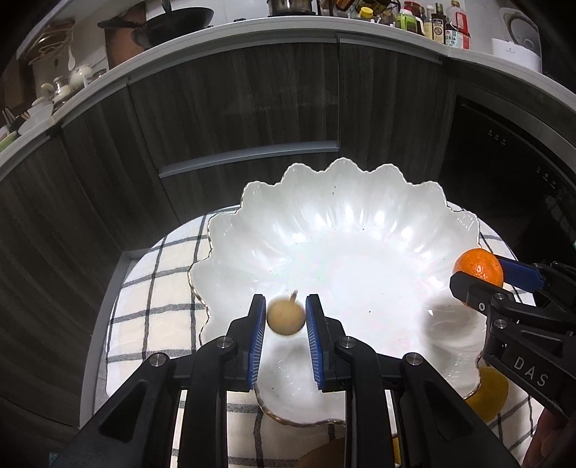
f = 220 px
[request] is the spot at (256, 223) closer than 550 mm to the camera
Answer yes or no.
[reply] Yes
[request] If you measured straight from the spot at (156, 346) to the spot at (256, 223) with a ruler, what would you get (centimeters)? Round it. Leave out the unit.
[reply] 17
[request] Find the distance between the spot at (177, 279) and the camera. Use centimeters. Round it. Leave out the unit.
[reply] 25
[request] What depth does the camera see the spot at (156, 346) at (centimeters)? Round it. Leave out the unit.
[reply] 19
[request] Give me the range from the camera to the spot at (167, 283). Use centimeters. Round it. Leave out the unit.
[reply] 24
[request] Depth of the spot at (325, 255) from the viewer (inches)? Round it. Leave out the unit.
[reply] 10
